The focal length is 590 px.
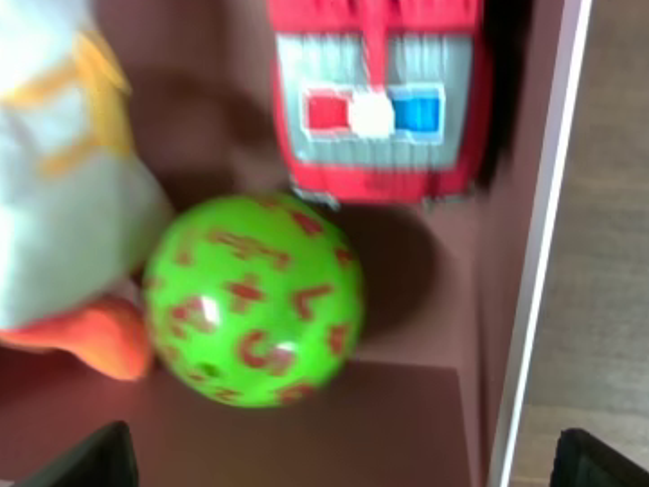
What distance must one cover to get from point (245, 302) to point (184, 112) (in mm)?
81

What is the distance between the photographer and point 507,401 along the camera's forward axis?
11.8 cm

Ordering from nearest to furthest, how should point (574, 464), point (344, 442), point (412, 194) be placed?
point (574, 464) → point (412, 194) → point (344, 442)

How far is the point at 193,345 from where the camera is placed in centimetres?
15.4

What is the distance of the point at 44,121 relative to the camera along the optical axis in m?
0.146

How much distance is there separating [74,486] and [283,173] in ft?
0.454

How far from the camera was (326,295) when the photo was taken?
0.156 m

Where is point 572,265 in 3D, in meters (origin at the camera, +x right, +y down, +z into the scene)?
(0.087, 0.008, 0.200)

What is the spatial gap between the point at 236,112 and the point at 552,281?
0.408ft

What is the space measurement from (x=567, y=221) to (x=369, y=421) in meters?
0.094

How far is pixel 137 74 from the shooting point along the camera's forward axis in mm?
196

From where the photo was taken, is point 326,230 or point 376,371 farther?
point 376,371

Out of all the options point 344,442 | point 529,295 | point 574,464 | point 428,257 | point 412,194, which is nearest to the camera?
point 574,464

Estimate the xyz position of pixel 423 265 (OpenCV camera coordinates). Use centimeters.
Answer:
(3.5, 0.8, 20.6)

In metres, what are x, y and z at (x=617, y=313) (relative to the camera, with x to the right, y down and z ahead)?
(0.105, 0.025, 0.204)

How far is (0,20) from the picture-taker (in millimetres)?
134

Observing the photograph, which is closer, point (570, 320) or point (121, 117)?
point (121, 117)

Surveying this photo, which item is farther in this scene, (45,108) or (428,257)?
(428,257)

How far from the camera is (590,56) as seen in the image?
6.88 inches

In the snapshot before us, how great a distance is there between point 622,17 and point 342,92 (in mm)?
107

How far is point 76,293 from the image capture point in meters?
0.175

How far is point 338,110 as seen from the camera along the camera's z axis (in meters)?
0.120

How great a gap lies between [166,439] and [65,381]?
49mm
